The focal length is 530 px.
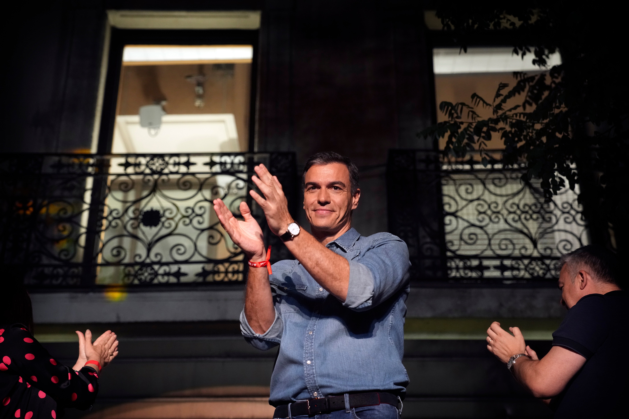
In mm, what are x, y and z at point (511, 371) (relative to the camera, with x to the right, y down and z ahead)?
(938, 770, 2533)

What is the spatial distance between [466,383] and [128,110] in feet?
20.0

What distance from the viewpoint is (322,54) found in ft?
26.1

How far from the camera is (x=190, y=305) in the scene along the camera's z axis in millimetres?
6098

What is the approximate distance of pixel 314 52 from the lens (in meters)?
7.98

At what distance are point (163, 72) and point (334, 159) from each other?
683 cm

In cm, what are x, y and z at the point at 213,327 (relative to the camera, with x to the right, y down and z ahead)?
(-120, 141, 634)

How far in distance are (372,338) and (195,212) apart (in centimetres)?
497

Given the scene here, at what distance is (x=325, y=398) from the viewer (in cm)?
185

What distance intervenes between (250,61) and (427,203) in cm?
377

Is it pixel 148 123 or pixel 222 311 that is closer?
pixel 222 311

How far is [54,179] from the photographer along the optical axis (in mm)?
6742

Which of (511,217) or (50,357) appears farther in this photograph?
(511,217)

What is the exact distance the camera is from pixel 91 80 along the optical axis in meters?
7.80

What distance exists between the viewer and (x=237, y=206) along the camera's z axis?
7016 mm

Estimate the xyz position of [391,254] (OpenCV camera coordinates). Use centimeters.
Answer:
(29, 17, 202)

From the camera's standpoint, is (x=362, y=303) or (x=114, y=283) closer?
(x=362, y=303)

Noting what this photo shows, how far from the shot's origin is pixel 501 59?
27.7 ft

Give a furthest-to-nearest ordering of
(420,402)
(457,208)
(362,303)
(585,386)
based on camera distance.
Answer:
(457,208), (420,402), (585,386), (362,303)

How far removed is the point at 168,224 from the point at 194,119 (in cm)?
206

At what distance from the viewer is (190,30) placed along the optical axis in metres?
8.64

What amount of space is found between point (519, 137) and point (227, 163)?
3.77 metres

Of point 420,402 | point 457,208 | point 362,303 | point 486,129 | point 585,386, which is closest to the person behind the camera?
point 362,303
